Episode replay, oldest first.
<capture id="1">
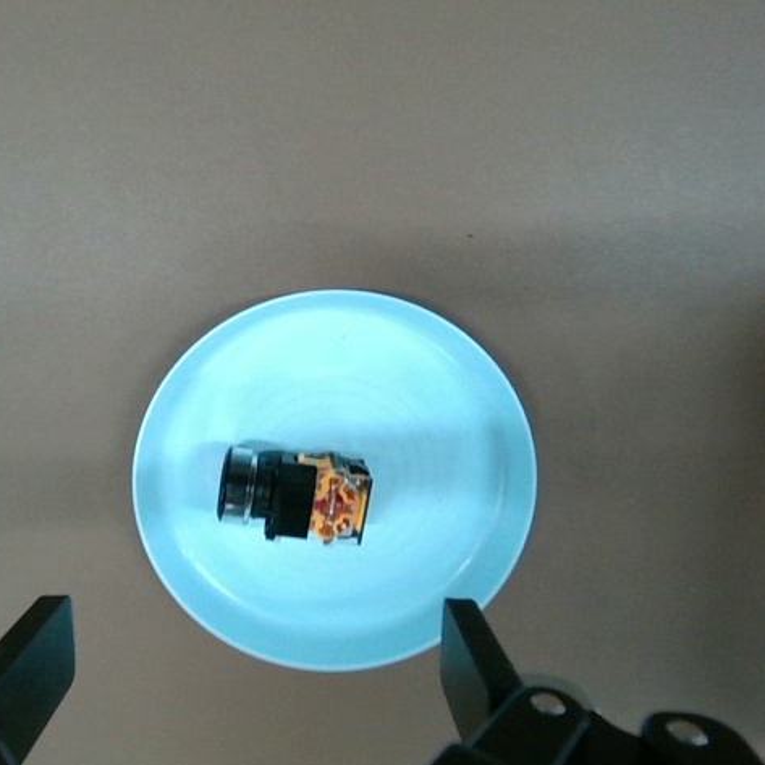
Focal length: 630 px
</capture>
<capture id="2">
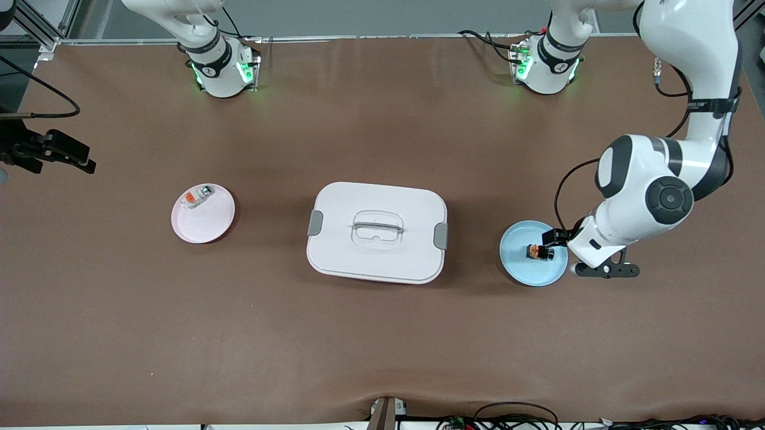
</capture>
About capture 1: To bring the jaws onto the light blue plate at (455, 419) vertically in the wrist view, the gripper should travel 3.9 centimeters up.
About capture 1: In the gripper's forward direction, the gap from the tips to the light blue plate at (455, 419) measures 13.5 centimeters.
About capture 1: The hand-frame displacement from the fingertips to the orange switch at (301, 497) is 1.2 centimeters right, 0.7 centimeters up and 11.3 centimeters forward.
